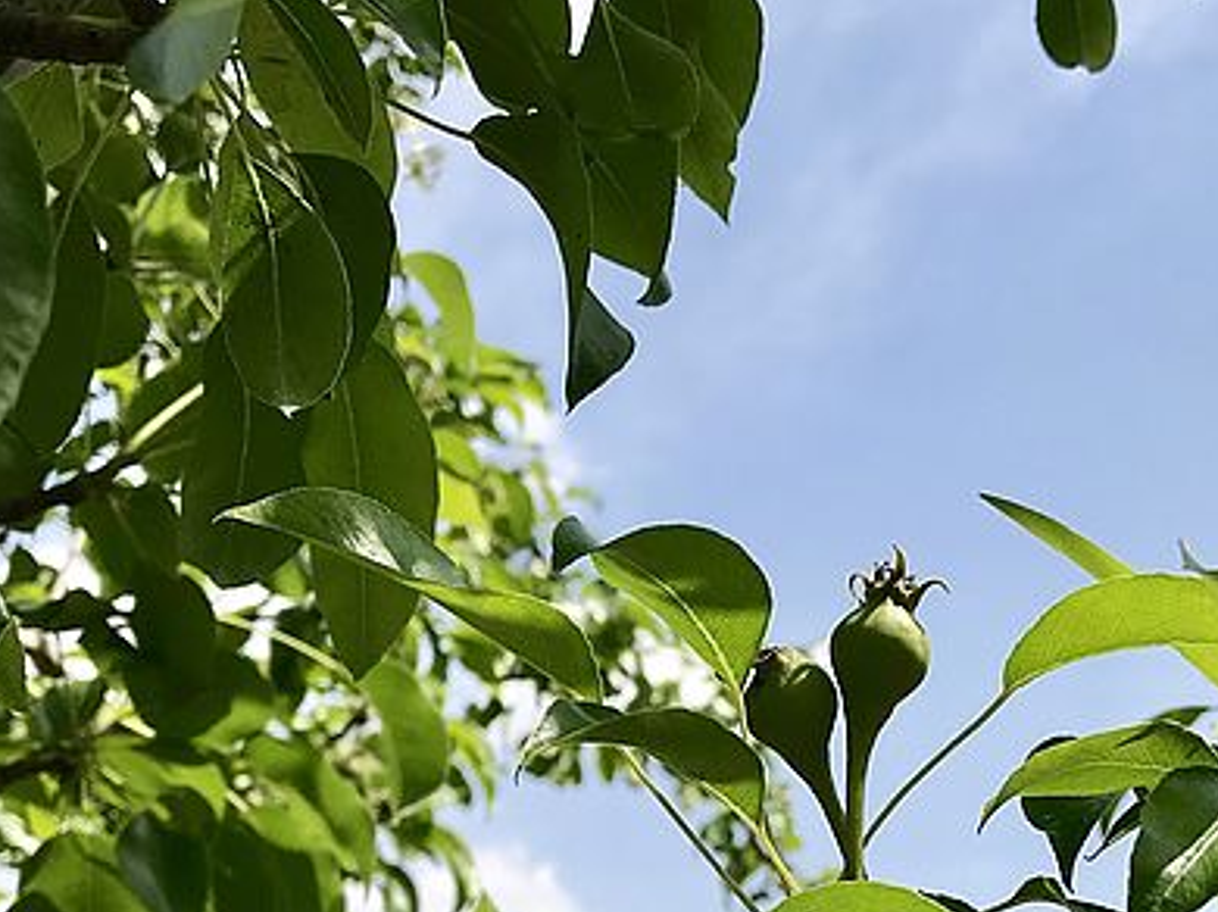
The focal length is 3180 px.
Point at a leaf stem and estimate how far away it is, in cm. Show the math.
Position in the image: (916, 776)
Edges: (847, 872), (1013, 691)
Span in the image = √((1013 − 847)² + (872 − 691)²) = 246 px
Physical span ≈ 3.6 cm
Distance from the camera = focal length × physical span / span in the image = 3180 × 3.6 / 246 = 46.5 cm
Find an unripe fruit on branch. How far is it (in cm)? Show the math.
Position in the image: (879, 654)
Edges: (851, 782), (901, 554)
Span in the image = √((901 − 851)² + (782 − 554)²) = 233 px
Physical span ≈ 3.4 cm
Distance from the camera = focal length × physical span / span in the image = 3180 × 3.4 / 233 = 46.4 cm
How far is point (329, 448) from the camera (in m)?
0.507
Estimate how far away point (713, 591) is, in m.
0.467
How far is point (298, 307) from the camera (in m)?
0.478
